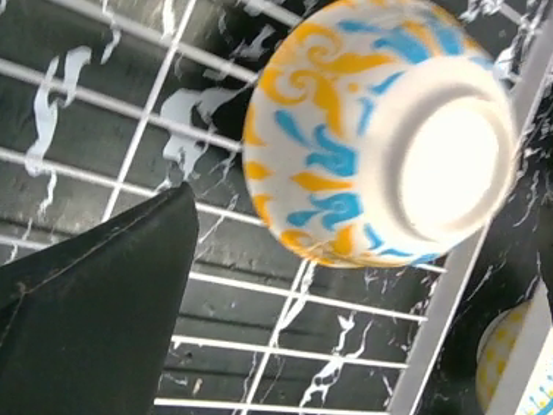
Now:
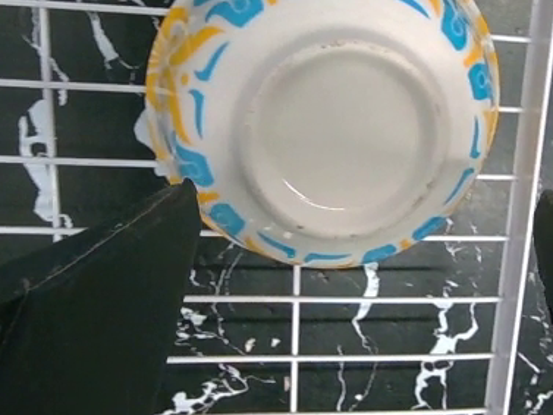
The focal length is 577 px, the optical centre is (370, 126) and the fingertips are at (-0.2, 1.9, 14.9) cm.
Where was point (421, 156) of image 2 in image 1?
[491, 192]
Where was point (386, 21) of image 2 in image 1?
[495, 94]
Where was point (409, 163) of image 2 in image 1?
[482, 196]
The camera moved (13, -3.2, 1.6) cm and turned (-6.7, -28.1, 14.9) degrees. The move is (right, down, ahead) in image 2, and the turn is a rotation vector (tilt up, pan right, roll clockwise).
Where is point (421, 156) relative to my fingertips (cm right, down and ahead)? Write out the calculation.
Same point in image 1: (491, 192)
Lens distortion: small
Without the rotation = (491, 192) rotated by (6.7, 28.1, -14.9) degrees = (857, 46)
Disparity in x = 857 - 421 = 436 px
Pixels from centre = 857 - 370 = 487 px
Depth = (focal length * move right - pixels from centre * move ahead) / disparity = (577 * 13 - 487 * 1.6) / 436 = (7501 - 779.2) / 436 = 6721.8 / 436 = 15.4 cm
Right of the camera = (x - centre x) * depth / focal length = (421 - 370) * 15.4 / 577 = 1.4 cm
Down from the camera = (y - centre y) * depth / focal length = (156 - 126) * 15.4 / 577 = 0.8 cm
Offset = (right, down, depth) - fingertips = (1.4, 0.8, 15.4) - (-0.2, 1.9, 14.9) = (1.6, -1.1, 0.5) cm
Would closing now pinch that exact spot? maybe
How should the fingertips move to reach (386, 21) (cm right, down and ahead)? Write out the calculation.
Same point in image 1: (495, 94)
Lens distortion: small
Without the rotation = (495, 94) rotated by (6.7, 28.1, -14.9) degrees = (834, -79)
Disparity in x = 834 - 386 = 448 px
Pixels from centre = 834 - 370 = 464 px
Depth = (focal length * move right - pixels from centre * move ahead) / disparity = (577 * 13 - 464 * 1.6) / 448 = (7501 - 742.4) / 448 = 6758.6 / 448 = 15.1 cm
Right of the camera = (x - centre x) * depth / focal length = (386 - 370) * 15.1 / 577 = 0.4 cm
Down from the camera = (y - centre y) * depth / focal length = (21 - 126) * 15.1 / 577 = -2.7 cm
Offset = (right, down, depth) - fingertips = (0.4, -2.7, 15.1) - (-0.2, 1.9, 14.9) = (0.6, -4.6, 0.2) cm
Would closing now pinch that exact spot? no
